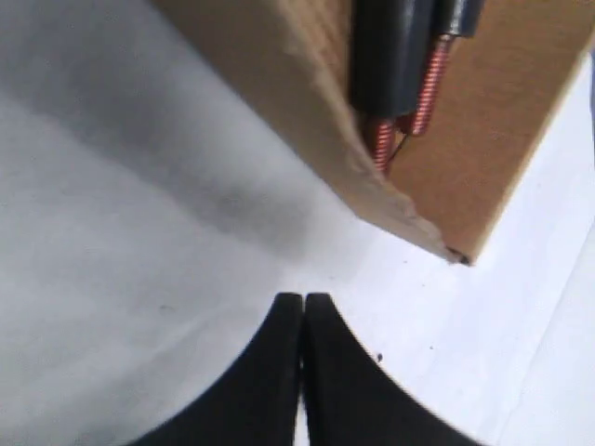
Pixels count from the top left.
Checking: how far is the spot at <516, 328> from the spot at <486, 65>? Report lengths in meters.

0.416 metres

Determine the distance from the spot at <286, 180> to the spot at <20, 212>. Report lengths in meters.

0.067 metres

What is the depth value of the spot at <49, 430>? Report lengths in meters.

0.102 metres

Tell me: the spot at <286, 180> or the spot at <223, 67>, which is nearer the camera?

The spot at <223, 67>

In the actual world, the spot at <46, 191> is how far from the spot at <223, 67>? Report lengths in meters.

0.043 metres

